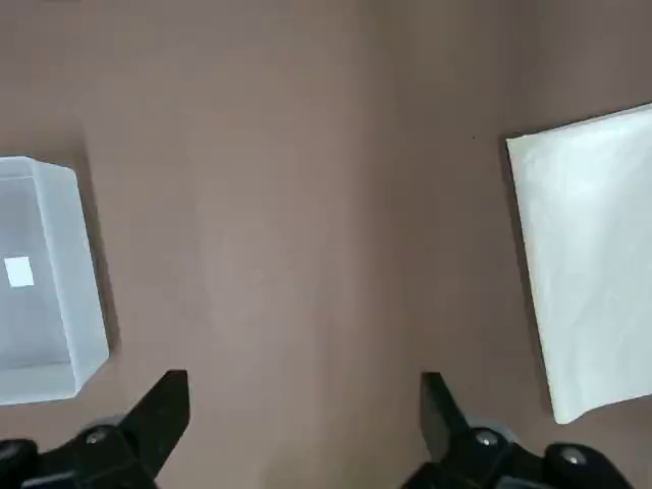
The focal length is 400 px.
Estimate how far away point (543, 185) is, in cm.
60.3
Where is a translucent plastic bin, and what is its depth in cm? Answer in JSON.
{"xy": [53, 336], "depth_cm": 61.7}
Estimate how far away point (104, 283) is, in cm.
61.1
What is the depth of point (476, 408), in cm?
66.0
